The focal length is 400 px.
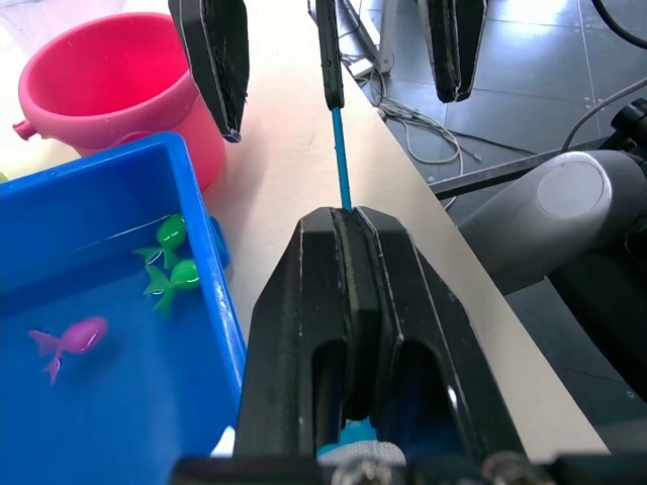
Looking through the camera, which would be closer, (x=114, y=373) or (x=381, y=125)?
(x=114, y=373)

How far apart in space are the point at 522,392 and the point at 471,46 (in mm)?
190

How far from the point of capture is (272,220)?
0.291 m

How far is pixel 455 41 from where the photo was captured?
0.316ft

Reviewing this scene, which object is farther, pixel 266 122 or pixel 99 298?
pixel 266 122

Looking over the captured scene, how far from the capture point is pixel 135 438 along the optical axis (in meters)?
0.197

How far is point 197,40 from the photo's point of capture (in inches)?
3.92

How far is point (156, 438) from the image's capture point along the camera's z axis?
19.6cm

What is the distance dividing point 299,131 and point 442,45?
0.260 metres

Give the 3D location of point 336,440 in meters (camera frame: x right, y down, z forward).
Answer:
(0.002, 0.031, 0.062)

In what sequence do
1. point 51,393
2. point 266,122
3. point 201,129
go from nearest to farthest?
point 51,393, point 201,129, point 266,122

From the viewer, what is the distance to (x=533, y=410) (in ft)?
0.688

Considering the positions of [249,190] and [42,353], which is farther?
[249,190]

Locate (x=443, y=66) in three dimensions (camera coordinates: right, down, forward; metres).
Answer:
(0.029, -0.042, 0.097)

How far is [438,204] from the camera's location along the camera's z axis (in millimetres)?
294

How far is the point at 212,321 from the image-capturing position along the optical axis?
16.2cm

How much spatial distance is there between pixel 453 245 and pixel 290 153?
5.91 inches

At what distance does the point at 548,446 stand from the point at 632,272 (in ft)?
0.820

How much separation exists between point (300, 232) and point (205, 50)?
58 mm

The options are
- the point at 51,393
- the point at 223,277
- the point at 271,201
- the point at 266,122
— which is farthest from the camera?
the point at 266,122

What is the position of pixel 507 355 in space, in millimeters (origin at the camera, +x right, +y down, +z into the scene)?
(106, 66, 227)

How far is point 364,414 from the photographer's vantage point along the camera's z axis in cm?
6.6

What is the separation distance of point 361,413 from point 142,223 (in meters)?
0.203
